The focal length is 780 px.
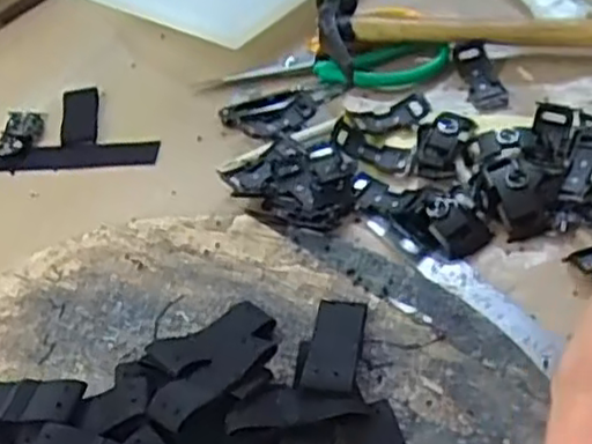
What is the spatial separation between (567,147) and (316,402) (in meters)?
0.262

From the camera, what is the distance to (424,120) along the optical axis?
55.5cm

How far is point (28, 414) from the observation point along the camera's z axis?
379 millimetres

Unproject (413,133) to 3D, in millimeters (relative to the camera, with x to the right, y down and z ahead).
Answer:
(83, -62, 553)

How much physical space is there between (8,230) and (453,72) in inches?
13.57

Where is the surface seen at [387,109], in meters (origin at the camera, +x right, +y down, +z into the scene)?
(0.068, -0.083, 0.580)

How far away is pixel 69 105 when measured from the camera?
24.29 inches

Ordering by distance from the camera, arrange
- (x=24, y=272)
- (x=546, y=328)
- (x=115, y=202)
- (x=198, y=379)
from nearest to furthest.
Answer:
(x=198, y=379) < (x=546, y=328) < (x=24, y=272) < (x=115, y=202)

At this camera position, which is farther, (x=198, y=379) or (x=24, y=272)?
(x=24, y=272)

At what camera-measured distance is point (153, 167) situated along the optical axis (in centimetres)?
55.5

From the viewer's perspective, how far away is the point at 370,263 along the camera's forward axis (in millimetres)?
453

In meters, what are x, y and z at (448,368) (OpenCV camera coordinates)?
(0.077, 0.074, 0.396)

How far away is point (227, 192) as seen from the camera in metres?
0.507

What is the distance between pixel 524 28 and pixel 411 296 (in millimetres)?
277

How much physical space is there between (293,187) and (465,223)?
4.56 inches

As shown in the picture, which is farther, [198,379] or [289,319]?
[289,319]

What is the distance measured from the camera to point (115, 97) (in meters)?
0.628

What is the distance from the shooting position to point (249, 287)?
446 millimetres

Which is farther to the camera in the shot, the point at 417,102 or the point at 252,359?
the point at 417,102

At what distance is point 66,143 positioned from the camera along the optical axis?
588mm

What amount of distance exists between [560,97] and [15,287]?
1.300 ft

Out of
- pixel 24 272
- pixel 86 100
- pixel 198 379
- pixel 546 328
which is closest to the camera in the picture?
pixel 198 379

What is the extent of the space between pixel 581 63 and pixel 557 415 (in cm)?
43.6
